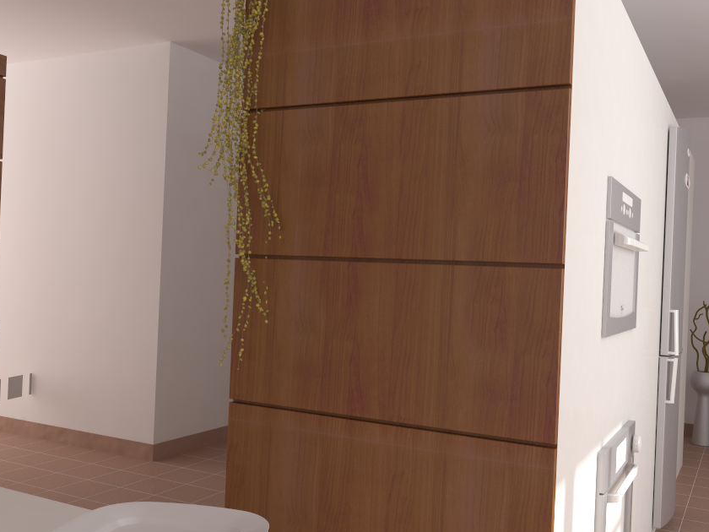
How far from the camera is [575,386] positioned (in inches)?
71.2

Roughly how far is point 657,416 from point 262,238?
2296 mm

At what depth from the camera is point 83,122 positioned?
15.8 ft

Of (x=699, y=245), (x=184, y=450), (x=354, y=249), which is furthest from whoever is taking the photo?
(x=699, y=245)

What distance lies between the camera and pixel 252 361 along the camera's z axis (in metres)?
2.04

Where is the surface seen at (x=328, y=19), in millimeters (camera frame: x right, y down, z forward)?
(-67, -640, 1954)

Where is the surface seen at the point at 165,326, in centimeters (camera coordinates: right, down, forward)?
(-114, 36, 452)

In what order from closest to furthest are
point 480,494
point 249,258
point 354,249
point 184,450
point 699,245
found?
point 480,494
point 354,249
point 249,258
point 184,450
point 699,245

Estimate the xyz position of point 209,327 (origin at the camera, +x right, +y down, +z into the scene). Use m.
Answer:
(-0.94, 0.40, 4.89)

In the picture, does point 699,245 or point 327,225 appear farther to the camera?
point 699,245

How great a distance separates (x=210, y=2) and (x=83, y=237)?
5.92 ft

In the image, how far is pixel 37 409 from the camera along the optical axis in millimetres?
4938

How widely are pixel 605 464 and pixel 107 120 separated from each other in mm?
3748

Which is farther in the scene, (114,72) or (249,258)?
(114,72)

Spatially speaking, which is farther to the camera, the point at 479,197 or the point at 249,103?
the point at 249,103

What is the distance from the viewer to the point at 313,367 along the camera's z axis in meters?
1.95

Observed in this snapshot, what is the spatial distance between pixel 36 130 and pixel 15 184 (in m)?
0.40

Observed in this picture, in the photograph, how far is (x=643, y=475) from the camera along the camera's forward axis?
3064mm

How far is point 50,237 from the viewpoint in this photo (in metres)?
4.93

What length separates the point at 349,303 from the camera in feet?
6.23

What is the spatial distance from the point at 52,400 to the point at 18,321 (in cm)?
61

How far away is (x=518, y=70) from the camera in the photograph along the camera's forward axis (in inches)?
67.3

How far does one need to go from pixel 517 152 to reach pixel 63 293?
3.89m
